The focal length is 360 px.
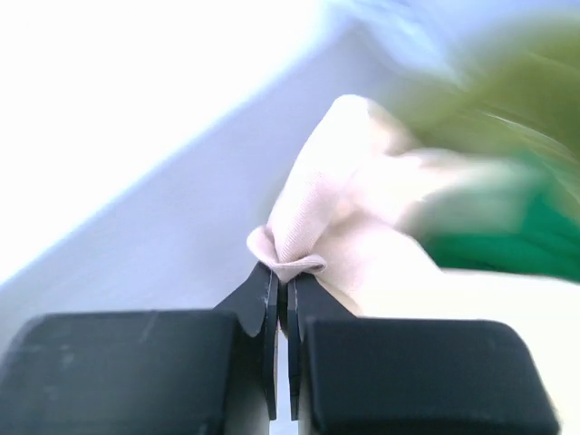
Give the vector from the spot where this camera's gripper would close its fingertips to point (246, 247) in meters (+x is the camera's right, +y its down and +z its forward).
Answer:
(-0.054, 0.021, 0.302)

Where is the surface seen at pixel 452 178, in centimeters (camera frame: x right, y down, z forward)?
(15.0, -3.6, 32.8)

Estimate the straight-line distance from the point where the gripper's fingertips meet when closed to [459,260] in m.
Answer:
0.225

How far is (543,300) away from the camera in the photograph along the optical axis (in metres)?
0.283

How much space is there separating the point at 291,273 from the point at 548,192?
11.69 inches

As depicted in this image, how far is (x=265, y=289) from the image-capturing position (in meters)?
0.098

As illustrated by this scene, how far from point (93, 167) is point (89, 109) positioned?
0.370ft

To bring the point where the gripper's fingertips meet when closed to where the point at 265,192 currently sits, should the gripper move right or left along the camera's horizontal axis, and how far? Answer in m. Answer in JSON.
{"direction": "left", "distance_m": 0.029}

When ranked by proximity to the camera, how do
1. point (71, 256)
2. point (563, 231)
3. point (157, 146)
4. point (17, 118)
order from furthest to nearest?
point (71, 256) > point (157, 146) > point (17, 118) > point (563, 231)

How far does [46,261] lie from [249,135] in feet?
1.232

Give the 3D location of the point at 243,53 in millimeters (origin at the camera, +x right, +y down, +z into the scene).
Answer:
(-63, -213, 462)

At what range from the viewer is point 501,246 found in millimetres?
306

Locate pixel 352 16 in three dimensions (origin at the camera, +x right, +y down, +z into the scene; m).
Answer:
(0.074, -0.243, 0.427)

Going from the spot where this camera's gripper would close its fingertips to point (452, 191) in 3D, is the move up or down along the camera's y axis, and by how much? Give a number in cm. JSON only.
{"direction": "up", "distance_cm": 4.1}

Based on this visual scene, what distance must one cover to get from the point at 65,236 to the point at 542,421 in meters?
0.620

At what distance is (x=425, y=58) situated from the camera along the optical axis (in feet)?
1.300

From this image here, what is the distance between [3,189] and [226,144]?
0.267 meters

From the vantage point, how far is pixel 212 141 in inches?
18.56

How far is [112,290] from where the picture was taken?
1.656ft

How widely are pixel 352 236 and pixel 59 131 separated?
1.176 ft

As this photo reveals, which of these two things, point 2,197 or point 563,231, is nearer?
point 563,231

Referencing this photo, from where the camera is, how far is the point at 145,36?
35.5 centimetres

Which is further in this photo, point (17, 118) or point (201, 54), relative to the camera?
point (201, 54)

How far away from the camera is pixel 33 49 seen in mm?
300

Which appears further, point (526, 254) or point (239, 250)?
point (239, 250)

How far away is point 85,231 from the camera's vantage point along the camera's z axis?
0.522 meters

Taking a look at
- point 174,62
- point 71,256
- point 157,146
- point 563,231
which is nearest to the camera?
point 563,231
